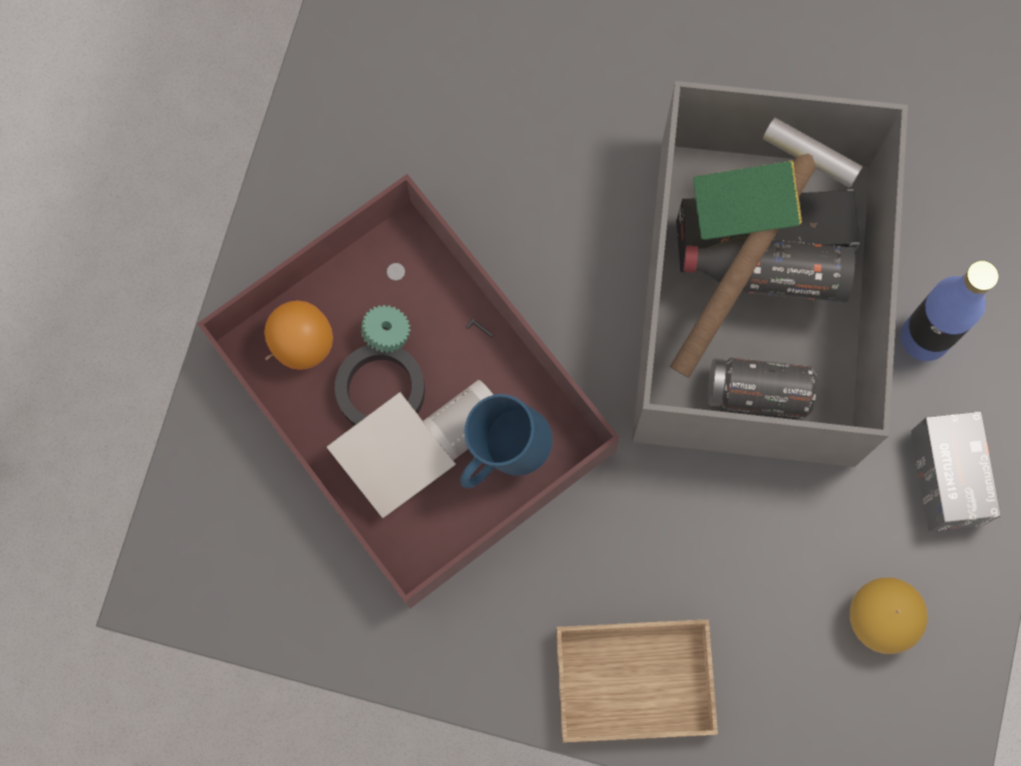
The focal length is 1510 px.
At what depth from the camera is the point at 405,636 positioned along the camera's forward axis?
1.717m

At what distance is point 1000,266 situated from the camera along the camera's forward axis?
5.965 feet

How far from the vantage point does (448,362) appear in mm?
1792

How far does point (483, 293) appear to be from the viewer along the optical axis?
181.3 centimetres

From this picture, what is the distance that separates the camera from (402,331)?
176.6 cm

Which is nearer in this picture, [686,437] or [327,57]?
[686,437]

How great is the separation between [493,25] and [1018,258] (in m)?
0.705

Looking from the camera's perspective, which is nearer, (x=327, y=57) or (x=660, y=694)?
(x=660, y=694)

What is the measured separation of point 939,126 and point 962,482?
464 millimetres

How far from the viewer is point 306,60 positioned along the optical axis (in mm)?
1893

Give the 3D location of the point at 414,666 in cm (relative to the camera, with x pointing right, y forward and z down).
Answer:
(-10.9, 170.8, 32.0)

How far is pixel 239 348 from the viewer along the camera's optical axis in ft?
5.902

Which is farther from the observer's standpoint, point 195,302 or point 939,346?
point 195,302

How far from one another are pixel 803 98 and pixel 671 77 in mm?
239

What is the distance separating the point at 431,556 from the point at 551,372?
25.4 centimetres

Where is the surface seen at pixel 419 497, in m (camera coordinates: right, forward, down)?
(-0.106, 1.753, 0.132)

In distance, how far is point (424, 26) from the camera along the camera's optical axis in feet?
6.244
